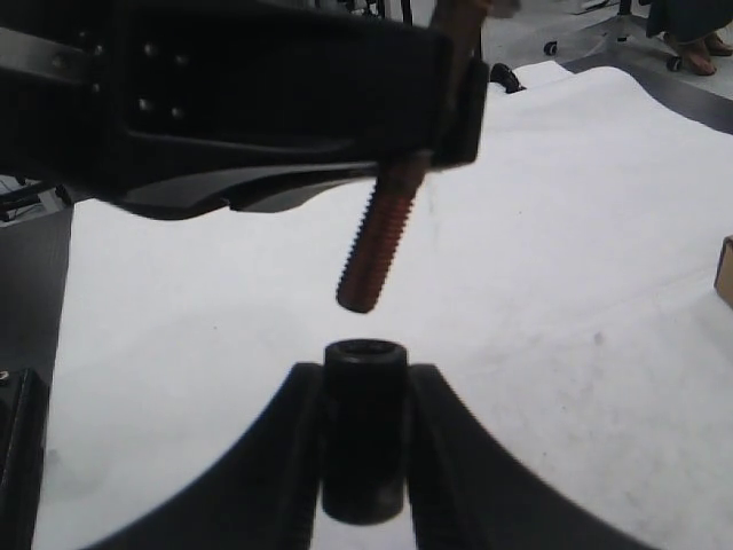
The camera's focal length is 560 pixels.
The depth at the short black cylindrical sleeve located at <364, 441> is 10 centimeters.
Of the spot at pixel <379, 135> and the spot at pixel <707, 354>, the one with the larger depth is the spot at pixel <707, 354>.
Comparing the spot at pixel <460, 494> with the spot at pixel <352, 437>, the object at greater depth is the spot at pixel <352, 437>.
Between the spot at pixel <204, 345> and the spot at pixel <682, 143>, the greater distance from the camera belongs to the spot at pixel <682, 143>.
